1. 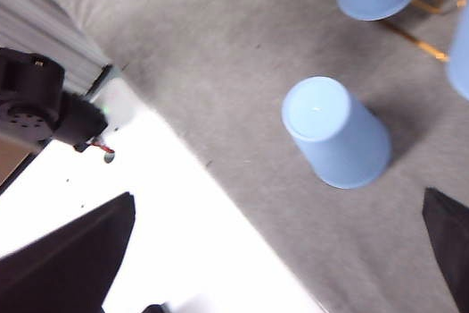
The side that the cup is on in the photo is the right.
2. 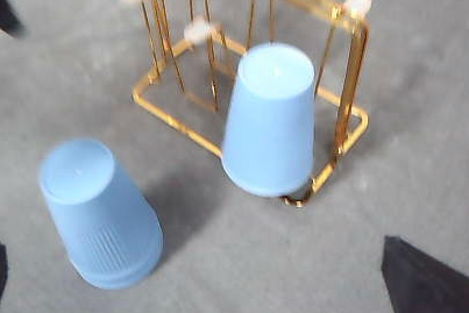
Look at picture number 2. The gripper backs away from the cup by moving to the right.
